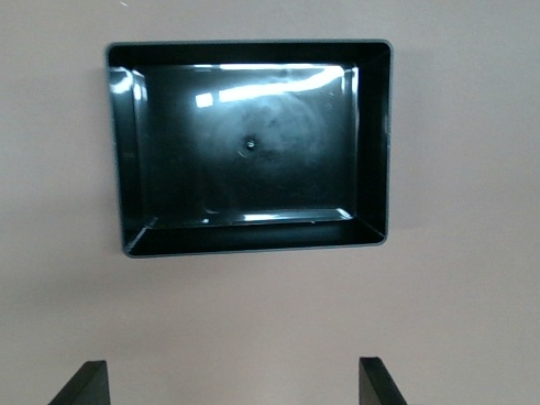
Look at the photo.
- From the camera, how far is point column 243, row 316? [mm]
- 625 millimetres
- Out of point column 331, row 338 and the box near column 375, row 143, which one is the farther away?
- Point column 331, row 338
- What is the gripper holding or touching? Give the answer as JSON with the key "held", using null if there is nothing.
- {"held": null}
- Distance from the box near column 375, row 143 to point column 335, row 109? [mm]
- 79 millimetres
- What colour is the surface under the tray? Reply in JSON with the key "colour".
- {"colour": "beige"}
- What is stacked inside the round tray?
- The tray is rectangular, not round, and it has nothing stacked inside it.
